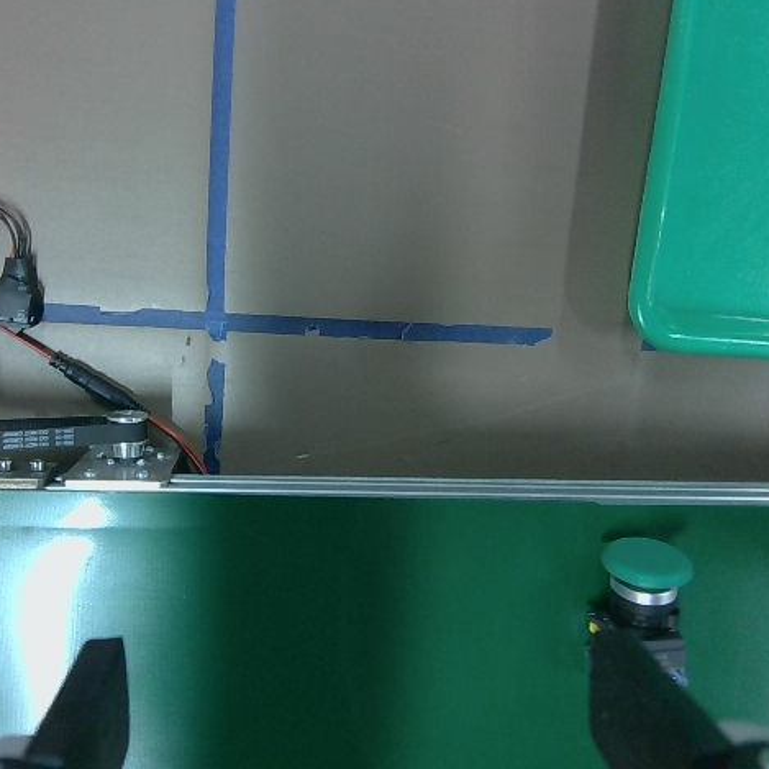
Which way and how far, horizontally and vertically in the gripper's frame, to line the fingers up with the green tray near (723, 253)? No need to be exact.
Right 9 in, then up 4 in.
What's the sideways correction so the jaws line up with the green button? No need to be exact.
Right 6 in.
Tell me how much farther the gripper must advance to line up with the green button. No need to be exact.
7 in.
